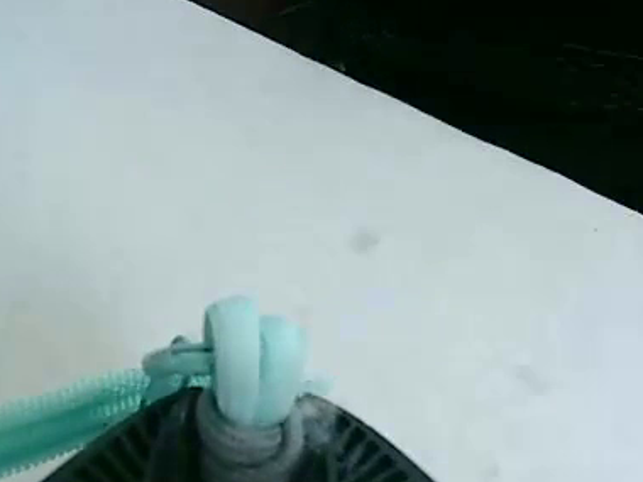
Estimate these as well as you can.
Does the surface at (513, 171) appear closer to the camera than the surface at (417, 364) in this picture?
No.
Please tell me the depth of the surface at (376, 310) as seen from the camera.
Maybe 0.40 m.
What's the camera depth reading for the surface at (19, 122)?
The camera is 0.42 m from the surface at (19, 122).
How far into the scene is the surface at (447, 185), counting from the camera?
0.45 m from the camera.
